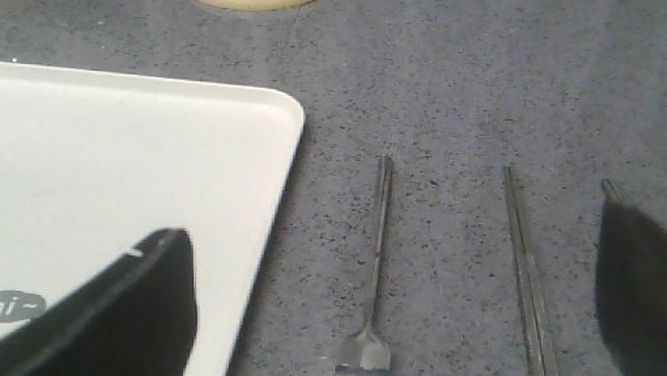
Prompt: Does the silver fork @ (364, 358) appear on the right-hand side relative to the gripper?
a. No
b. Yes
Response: a

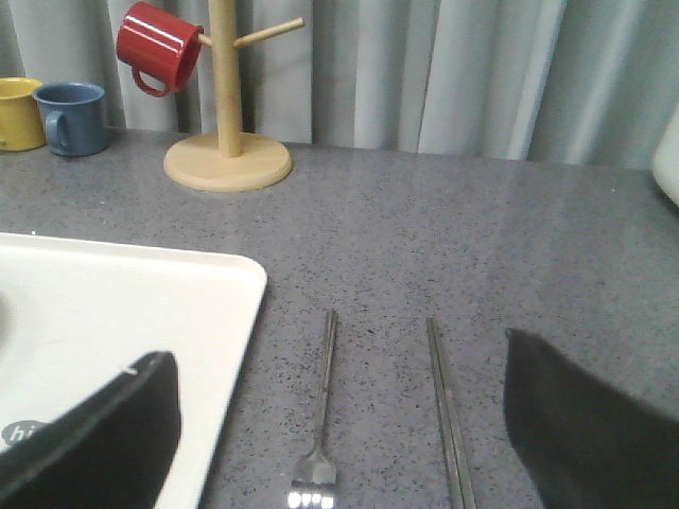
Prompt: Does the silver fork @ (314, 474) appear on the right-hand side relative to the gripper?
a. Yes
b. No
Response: b

